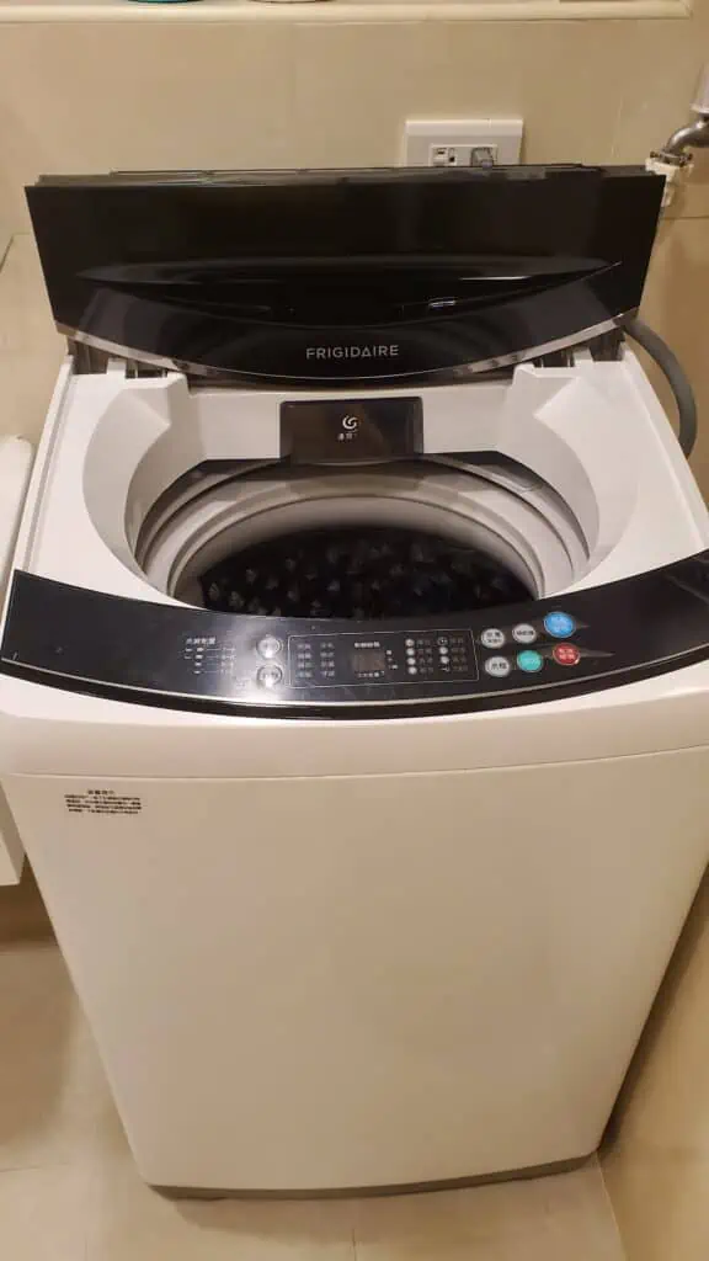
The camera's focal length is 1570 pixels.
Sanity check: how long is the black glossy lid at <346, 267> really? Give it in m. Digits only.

0.51

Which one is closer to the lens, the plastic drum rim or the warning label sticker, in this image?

warning label sticker

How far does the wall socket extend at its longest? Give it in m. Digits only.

0.11

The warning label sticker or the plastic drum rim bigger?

plastic drum rim

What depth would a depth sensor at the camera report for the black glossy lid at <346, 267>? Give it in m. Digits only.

1.31

